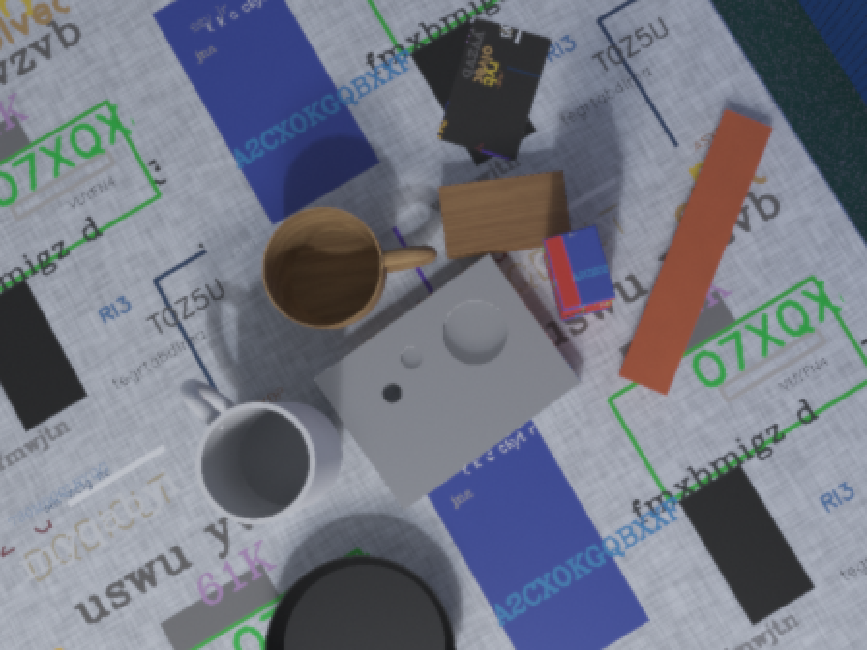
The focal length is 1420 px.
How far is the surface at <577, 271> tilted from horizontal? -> around 0°
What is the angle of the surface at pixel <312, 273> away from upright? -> around 90°
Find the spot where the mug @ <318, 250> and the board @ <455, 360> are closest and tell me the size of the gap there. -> around 13 millimeters
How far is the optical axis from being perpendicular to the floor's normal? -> around 85°
